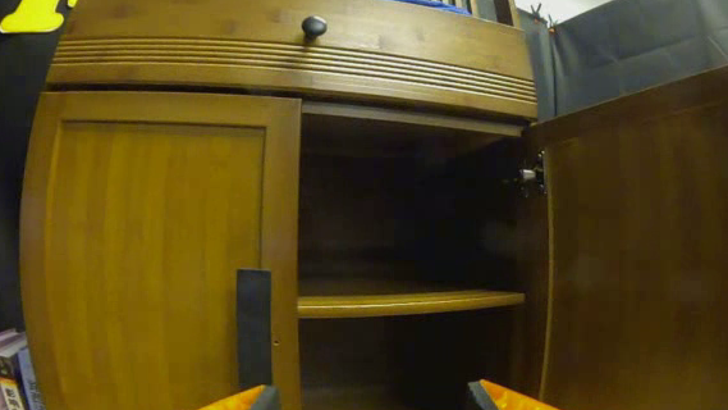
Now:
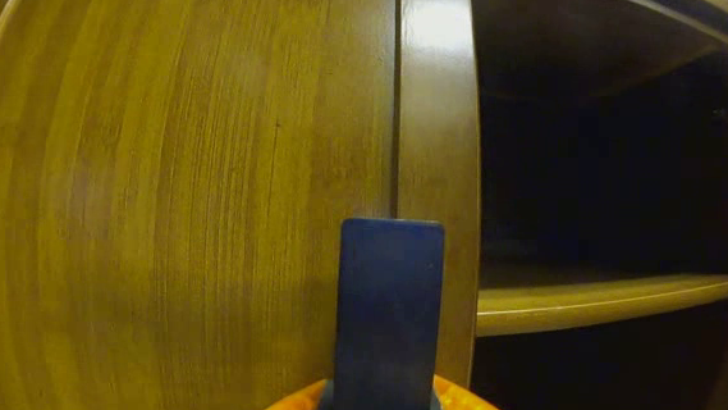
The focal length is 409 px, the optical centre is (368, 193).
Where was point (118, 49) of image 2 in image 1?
[133, 179]
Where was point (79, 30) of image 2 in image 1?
[109, 164]
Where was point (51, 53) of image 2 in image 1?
[95, 175]
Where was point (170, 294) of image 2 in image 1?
[167, 291]
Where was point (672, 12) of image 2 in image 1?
[458, 121]
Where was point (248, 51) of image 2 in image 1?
[196, 185]
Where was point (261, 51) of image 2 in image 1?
[201, 185]
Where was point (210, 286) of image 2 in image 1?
[185, 288]
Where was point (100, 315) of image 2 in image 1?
[134, 303]
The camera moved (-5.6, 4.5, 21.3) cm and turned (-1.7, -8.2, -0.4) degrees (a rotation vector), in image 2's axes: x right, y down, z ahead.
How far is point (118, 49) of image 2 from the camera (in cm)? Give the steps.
Match in image 1: (133, 179)
Lens distortion: too large to triangulate
Estimated depth ≈ 14.5 cm
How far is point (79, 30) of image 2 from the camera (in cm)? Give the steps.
Match in image 1: (109, 164)
Lens distortion: too large to triangulate
Estimated depth ≈ 14.3 cm
